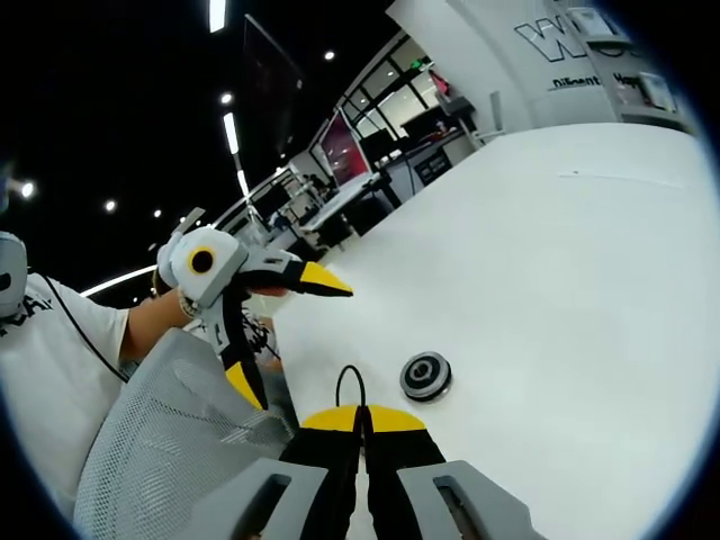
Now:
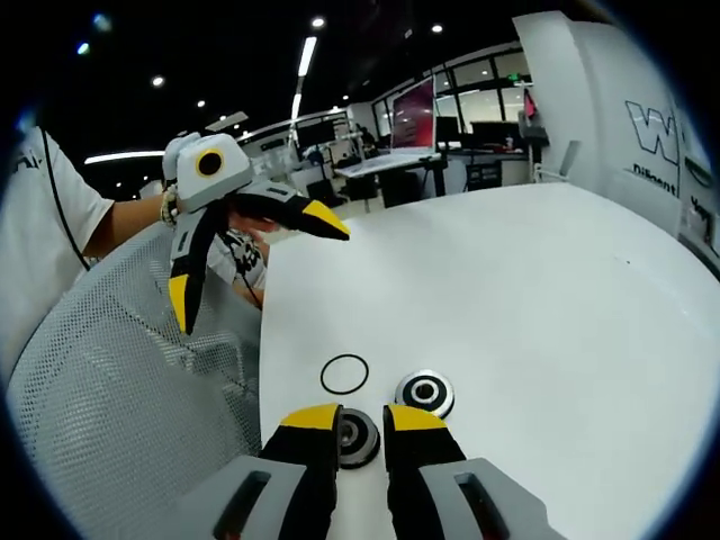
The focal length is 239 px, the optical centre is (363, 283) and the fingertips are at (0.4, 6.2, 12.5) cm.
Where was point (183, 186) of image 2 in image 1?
[190, 288]
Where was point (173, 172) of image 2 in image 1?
[173, 280]
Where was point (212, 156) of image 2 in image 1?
[200, 255]
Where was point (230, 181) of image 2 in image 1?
[229, 266]
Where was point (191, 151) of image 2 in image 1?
[180, 255]
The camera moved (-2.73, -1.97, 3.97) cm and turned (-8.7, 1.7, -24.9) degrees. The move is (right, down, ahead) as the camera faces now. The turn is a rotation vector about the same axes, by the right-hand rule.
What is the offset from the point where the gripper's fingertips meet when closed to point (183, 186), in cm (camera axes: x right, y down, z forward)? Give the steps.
Same point in image 1: (190, 288)
Lens distortion: too large to triangulate
Depth by eye ≈ 15.9 cm
Right of the camera ≈ -16.4 cm
Down from the camera ≈ -8.9 cm
From the fingertips = (right, down, depth) - fingertips = (-16.4, -8.9, 15.9) - (0.4, 6.2, 12.5) = (-16.8, -15.1, 3.4) cm
If I closed now, would that point be between the fingertips? no
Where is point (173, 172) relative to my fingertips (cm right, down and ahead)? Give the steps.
Same point in image 1: (173, 280)
Lens distortion: too large to triangulate
Depth by eye ≈ 16.4 cm
Right of the camera ≈ -19.2 cm
Down from the camera ≈ -11.2 cm
From the fingertips = (right, down, depth) - fingertips = (-19.2, -11.2, 16.4) - (0.4, 6.2, 12.5) = (-19.6, -17.4, 3.9) cm
If I closed now, would that point be between the fingertips? no
